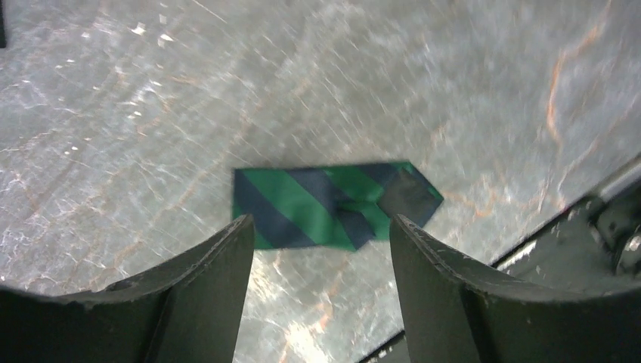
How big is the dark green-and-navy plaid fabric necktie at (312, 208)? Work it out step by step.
True size ≈ 17.6 cm
Edges: (233, 212), (440, 203)
Size in pixels = √((440 − 233)² + (212 − 203)²) = 207 px
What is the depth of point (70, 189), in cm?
27.8
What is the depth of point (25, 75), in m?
0.28
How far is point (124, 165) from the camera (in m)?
0.28
